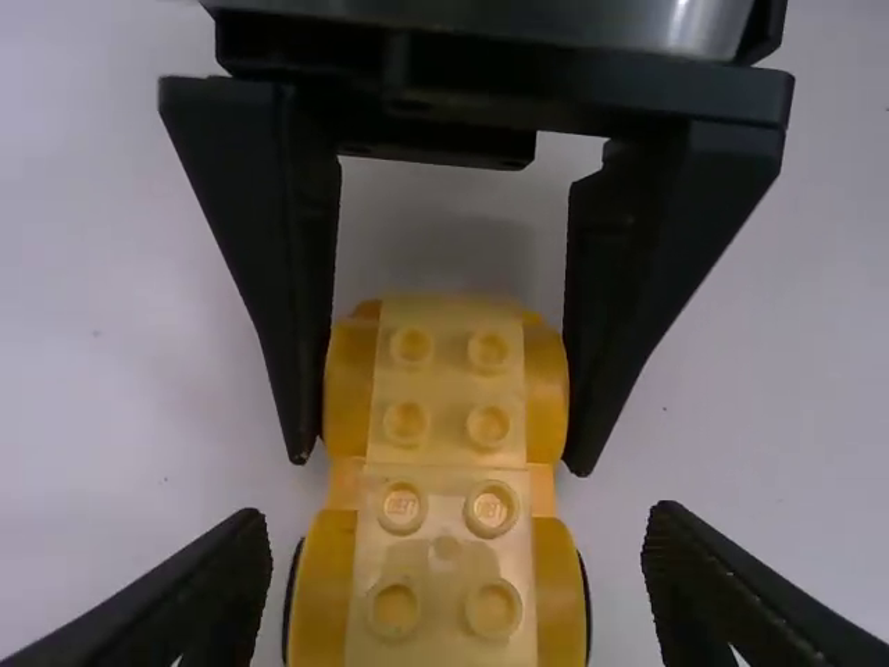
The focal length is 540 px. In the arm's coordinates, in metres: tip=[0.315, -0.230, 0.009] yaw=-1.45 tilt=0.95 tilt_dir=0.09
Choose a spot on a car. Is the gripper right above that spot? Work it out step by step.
Car: pixel (445, 521)
Spot straight below the gripper: (458, 538)
Offset right in the picture: about -0.003 m
Offset up in the picture: about 0.002 m
Picture right, in the arm's axes = (cos(yaw), sin(yaw)) = (cos(-1.45), sin(-1.45)) = (0.121, -0.993)
Picture up, in the arm's axes = (-sin(yaw), cos(yaw)) = (0.993, 0.121)
Move = offset right * picture right + offset up * picture up = -0.003 * (0.121, -0.993) + 0.002 * (0.993, 0.121) = (0.002, 0.003) m
Goal = tip + move = (0.315, -0.230) + (0.002, 0.003) = (0.317, -0.227) m
Length of the move = sqrt(0.002^2 + 0.003^2) = 0.004 m
Lined up (within 0.02 m)? 0.004 < 0.02, so yes
